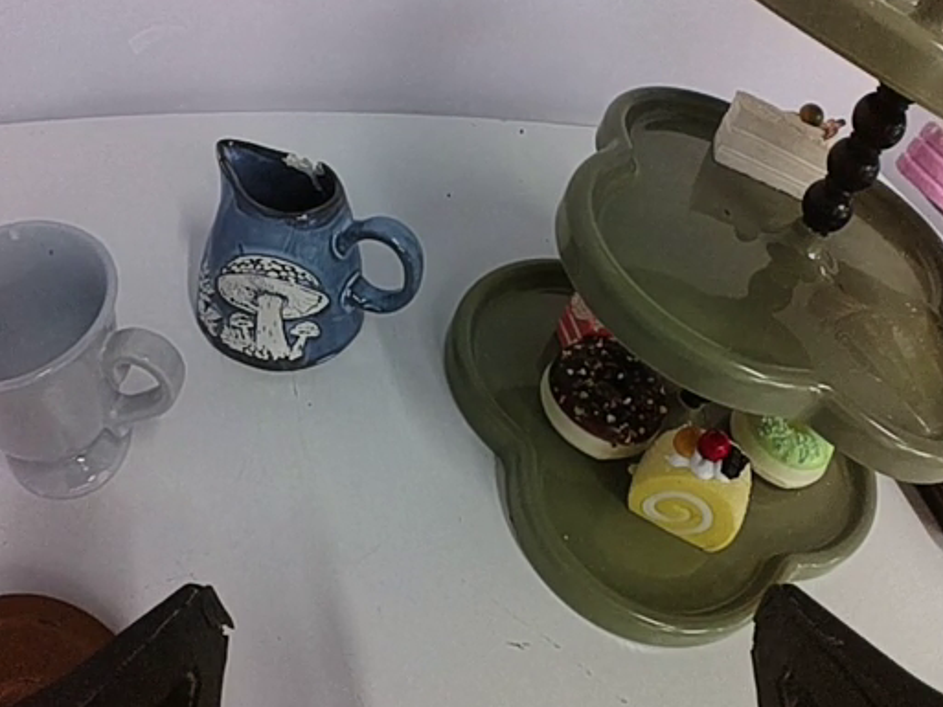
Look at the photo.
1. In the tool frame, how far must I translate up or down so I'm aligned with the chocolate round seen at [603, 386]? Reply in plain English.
The up/down offset of the chocolate round seen at [603, 386] from the tool axis, in the gripper's frame, is 3.4 inches down.
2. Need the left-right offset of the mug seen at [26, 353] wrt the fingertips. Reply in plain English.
8.0 inches left, roughly.
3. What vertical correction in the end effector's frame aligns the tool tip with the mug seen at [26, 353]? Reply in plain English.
The up/down offset of the mug seen at [26, 353] from the tool axis, in gripper coordinates, is 1.0 inches down.
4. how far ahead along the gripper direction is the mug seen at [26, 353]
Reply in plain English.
5.0 inches along the approach axis.
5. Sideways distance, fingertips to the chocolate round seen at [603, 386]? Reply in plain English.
My estimate is 2.2 inches right.
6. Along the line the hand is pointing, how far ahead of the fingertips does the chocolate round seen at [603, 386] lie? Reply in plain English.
The chocolate round seen at [603, 386] is 8.2 inches ahead.
